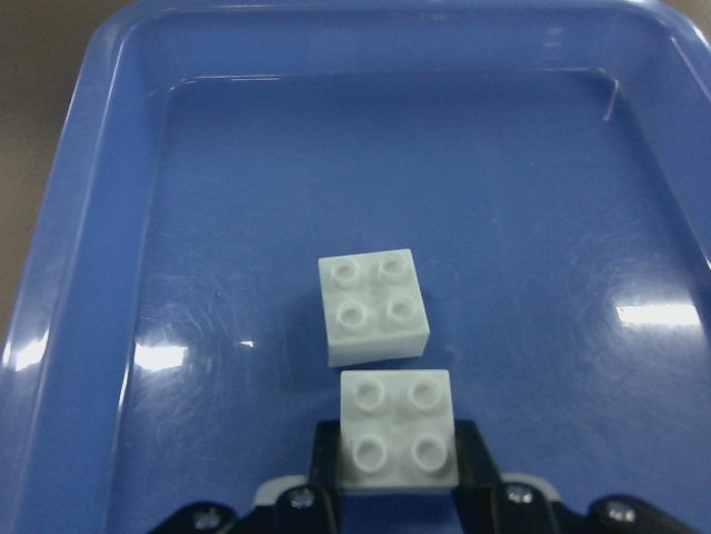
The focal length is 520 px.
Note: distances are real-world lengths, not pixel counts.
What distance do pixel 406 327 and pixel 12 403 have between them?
110 mm

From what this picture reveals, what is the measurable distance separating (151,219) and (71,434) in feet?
0.28

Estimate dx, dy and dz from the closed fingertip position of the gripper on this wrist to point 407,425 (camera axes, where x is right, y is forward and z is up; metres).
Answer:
(0.002, -0.016, 0.013)

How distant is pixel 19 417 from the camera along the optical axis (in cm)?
13.2

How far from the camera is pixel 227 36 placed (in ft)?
0.76

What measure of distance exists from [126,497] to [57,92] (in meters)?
0.19

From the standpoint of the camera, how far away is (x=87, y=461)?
0.15m

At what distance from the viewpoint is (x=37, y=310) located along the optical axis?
0.483 ft

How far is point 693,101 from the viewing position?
0.703 feet

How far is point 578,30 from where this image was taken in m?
0.24

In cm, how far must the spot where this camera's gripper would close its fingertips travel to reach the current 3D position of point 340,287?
5.4

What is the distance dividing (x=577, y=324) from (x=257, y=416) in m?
0.12

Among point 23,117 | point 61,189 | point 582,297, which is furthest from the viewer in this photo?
point 23,117

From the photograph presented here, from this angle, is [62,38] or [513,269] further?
[62,38]

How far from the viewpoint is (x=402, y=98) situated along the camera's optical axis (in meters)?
0.24

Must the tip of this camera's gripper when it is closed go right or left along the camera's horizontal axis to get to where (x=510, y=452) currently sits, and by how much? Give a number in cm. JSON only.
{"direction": "right", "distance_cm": 3.6}

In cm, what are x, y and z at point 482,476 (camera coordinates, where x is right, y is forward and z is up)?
(3.0, 12.4, -5.0)

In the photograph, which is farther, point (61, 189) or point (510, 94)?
point (510, 94)

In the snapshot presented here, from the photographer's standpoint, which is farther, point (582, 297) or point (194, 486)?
point (582, 297)

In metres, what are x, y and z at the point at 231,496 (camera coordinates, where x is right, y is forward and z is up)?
(-0.037, 0.152, -0.068)

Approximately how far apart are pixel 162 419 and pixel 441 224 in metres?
0.12

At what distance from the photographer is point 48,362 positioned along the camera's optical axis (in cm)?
14.1

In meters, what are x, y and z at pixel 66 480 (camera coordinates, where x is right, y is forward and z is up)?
(-0.080, 0.141, -0.058)

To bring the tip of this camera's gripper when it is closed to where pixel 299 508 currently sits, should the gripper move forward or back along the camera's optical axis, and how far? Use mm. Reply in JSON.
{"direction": "back", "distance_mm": 51}

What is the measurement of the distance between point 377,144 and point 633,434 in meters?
0.15

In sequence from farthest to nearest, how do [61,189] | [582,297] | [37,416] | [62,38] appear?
1. [62,38]
2. [582,297]
3. [61,189]
4. [37,416]

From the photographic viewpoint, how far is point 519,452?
0.16m
